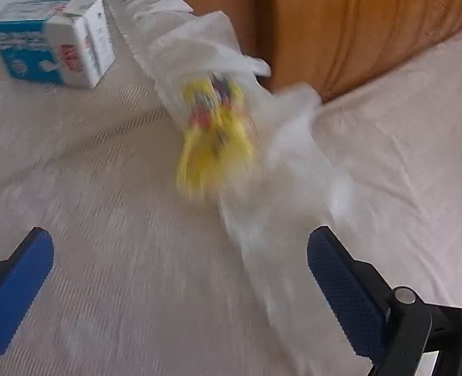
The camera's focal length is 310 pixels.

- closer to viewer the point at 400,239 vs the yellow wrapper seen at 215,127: The yellow wrapper seen at 215,127.
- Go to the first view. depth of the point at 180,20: 25.6 cm.
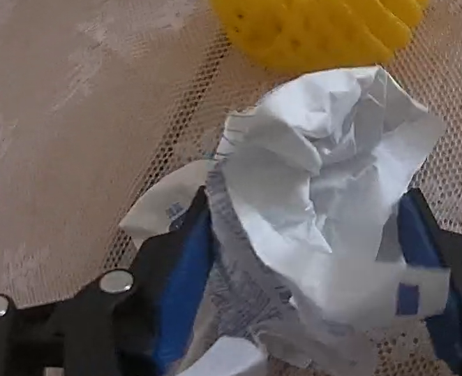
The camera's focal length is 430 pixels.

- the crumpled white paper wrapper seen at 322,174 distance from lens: 11.4 cm.
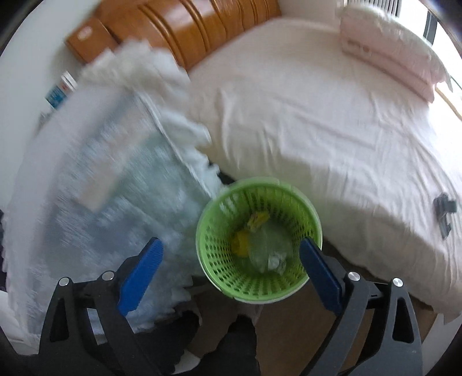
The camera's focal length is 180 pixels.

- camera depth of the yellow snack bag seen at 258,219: 54.2 cm.
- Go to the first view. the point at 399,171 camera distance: 57.8 cm.
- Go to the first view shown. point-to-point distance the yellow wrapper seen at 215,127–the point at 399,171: 54.2 cm.
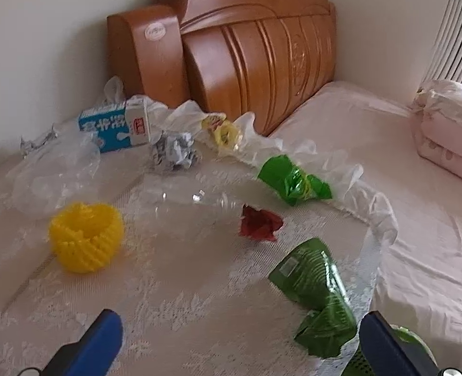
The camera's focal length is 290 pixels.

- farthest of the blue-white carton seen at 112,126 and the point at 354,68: The point at 354,68.
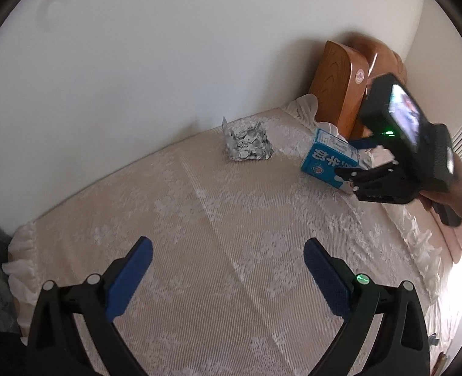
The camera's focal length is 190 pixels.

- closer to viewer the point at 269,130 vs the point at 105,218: The point at 105,218.
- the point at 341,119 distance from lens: 34.8 cm.
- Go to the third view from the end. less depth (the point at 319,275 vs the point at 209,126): The point at 319,275.
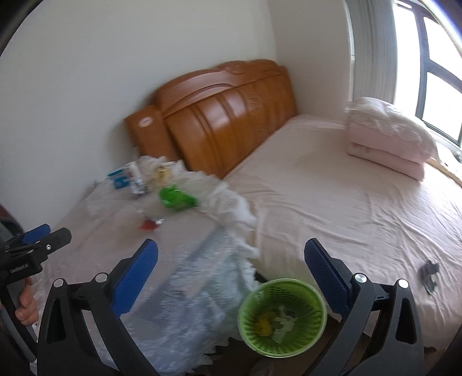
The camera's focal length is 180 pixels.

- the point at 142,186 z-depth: 47.0 cm.
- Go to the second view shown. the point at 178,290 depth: 8.8 cm.
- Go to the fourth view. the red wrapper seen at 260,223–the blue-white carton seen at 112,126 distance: 26.8 cm.
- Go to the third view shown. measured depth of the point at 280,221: 54.4 cm.
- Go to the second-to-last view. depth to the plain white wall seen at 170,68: 20.1 cm.
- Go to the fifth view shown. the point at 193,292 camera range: 17.8 cm.
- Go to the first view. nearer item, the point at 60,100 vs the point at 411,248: The point at 60,100.
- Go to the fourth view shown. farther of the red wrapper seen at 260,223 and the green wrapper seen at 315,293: The red wrapper.
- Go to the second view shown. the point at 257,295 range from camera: 10.7 cm.
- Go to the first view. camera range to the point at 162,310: 16.3 cm.
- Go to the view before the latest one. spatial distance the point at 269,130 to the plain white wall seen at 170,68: 21.1 cm.
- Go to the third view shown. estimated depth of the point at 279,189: 39.0 cm.
